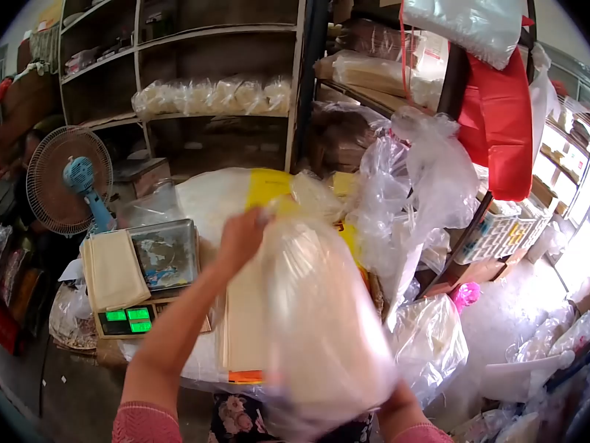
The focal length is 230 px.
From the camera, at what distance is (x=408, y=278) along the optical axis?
575mm

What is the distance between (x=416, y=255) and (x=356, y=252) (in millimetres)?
194

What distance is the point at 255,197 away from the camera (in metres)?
0.884

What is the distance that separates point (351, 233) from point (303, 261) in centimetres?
45.6

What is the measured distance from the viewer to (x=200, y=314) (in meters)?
0.279

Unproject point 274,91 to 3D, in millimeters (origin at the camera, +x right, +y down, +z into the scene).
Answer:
(-76, -500, 772)

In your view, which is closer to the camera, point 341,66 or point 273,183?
point 341,66

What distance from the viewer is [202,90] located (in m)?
0.742

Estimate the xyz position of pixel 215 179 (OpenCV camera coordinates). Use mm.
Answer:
(-343, -184, 934)

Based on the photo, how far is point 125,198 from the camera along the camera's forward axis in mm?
806

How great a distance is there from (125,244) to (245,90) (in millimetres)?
692

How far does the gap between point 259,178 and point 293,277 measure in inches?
29.26

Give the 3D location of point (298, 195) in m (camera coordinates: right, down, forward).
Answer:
(0.012, -0.105, 0.911)

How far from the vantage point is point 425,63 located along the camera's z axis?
37.23 inches

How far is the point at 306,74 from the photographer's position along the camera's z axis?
1252mm

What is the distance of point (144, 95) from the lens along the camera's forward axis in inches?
27.86

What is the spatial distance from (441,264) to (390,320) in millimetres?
300

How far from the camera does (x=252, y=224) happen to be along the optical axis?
0.330m

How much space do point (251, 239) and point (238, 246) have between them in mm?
25
